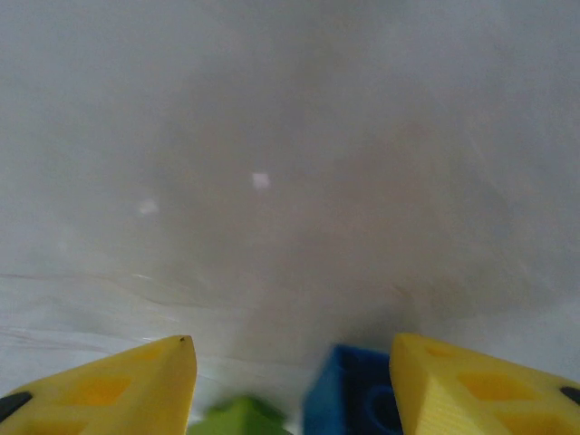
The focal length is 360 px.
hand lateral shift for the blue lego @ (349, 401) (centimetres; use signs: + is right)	+1.5
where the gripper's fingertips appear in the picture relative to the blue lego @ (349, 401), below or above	above
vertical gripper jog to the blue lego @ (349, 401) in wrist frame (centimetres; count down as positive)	+1.0
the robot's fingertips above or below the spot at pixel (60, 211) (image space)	below
